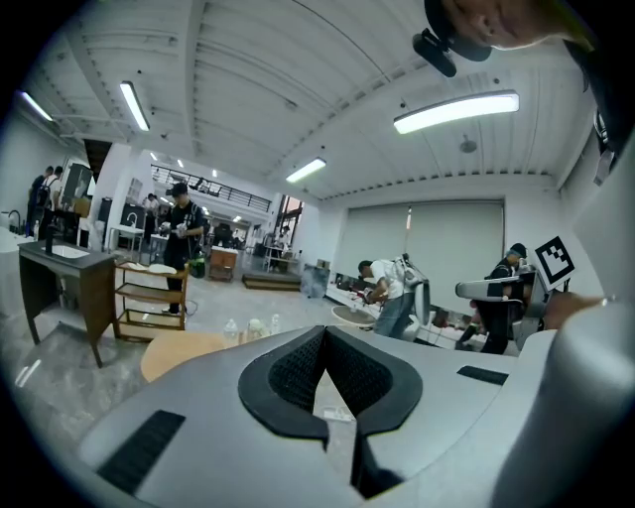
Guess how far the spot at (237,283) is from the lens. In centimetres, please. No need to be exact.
323

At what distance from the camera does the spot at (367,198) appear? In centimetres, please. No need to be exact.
325

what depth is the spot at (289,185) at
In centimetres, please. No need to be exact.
385

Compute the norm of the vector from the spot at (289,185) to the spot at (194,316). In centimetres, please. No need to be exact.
364

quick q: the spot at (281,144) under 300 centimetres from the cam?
yes

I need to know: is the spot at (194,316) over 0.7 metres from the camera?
yes

